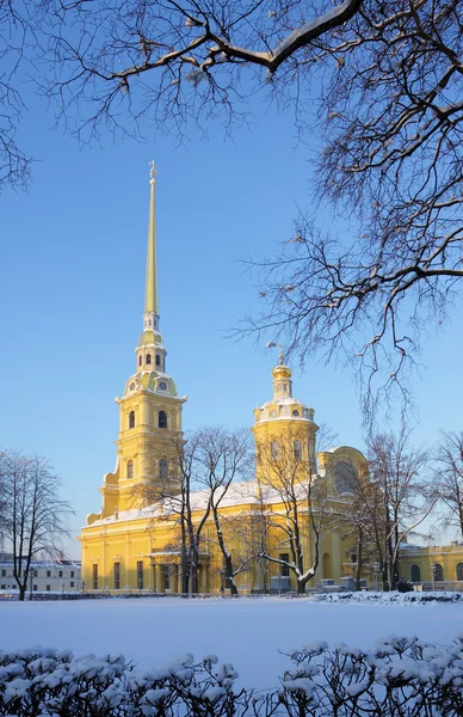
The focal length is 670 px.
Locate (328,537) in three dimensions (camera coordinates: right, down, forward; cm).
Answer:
(789, 1447, 5466)

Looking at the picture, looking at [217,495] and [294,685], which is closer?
[294,685]

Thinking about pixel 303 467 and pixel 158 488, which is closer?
pixel 303 467

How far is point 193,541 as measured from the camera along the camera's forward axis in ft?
134

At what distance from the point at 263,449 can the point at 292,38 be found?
42.3m

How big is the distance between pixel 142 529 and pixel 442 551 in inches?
1136

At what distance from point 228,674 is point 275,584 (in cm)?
4643

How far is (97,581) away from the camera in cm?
6850

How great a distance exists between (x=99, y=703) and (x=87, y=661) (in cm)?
36

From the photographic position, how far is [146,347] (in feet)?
244

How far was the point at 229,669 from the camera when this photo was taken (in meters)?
4.80

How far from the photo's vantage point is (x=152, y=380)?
71375 millimetres

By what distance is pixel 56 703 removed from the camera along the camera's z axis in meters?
4.48

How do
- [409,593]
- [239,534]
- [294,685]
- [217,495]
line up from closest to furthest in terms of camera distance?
[294,685] < [409,593] < [239,534] < [217,495]

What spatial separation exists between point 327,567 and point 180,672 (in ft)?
173

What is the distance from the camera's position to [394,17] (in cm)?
626

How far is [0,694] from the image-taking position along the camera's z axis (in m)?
4.57

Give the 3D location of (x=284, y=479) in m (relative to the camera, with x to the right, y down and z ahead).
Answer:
(3.44, 7.84, 43.62)

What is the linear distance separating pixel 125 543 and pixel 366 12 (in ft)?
207

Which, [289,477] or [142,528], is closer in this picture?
[289,477]

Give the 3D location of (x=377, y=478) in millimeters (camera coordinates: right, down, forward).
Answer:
(8873, 7279, 40906)

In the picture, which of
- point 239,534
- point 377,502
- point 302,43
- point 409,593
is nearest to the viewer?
point 302,43

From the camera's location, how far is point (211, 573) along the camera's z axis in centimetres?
5656
